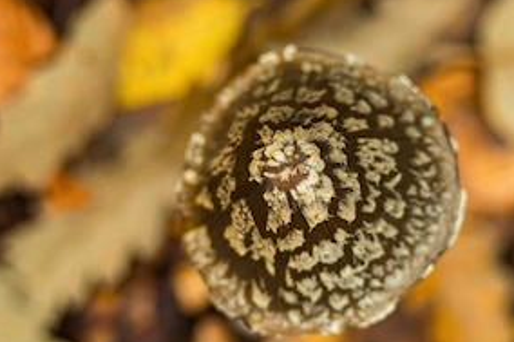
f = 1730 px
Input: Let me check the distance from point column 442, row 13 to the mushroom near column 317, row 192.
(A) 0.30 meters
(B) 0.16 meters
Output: B
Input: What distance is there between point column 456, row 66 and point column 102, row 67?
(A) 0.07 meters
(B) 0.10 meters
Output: B
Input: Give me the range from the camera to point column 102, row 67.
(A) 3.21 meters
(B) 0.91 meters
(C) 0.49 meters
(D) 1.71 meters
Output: C
